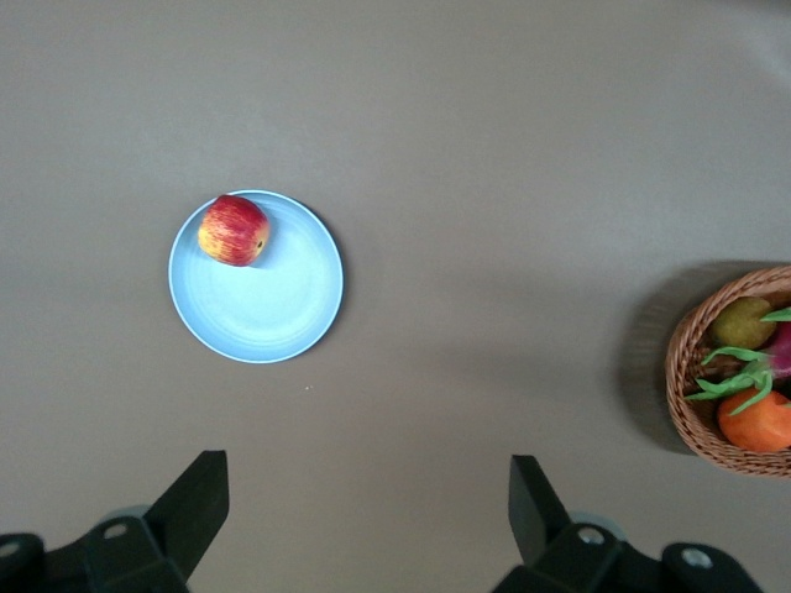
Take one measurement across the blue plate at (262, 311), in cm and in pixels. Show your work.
Actual size ≈ 19.9 cm
Edge pixels: (169, 276), (341, 276)
Apparent size = 341 − 169 = 172 px
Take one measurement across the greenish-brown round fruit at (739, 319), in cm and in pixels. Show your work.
Actual size ≈ 5.5 cm
Edge pixels: (726, 306), (763, 343)
Apparent size = √((763 − 726)² + (343 − 306)²) = 52 px
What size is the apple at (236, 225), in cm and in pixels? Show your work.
Actual size ≈ 7.2 cm
Edge pixels: (219, 261), (249, 201)
Apparent size = √((249 − 219)² + (261 − 201)²) = 67 px
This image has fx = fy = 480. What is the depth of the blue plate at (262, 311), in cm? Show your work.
Depth = focal length × actual size / apparent size = 480 × 19.9 / 172 = 55.5 cm
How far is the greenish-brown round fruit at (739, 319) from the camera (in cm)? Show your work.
Depth = focal length × actual size / apparent size = 480 × 5.5 / 52 = 50.8 cm
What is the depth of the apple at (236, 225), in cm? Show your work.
Depth = focal length × actual size / apparent size = 480 × 7.2 / 67 = 51.6 cm
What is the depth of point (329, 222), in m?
0.56
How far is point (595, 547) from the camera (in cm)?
10.1
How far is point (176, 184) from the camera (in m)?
0.56
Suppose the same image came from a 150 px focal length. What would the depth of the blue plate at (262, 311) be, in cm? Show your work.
Depth = focal length × actual size / apparent size = 150 × 19.9 / 172 = 17.4 cm
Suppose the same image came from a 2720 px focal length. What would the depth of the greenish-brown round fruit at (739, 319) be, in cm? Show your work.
Depth = focal length × actual size / apparent size = 2720 × 5.5 / 52 = 287.7 cm
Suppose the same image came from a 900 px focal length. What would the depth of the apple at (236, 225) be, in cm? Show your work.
Depth = focal length × actual size / apparent size = 900 × 7.2 / 67 = 96.7 cm
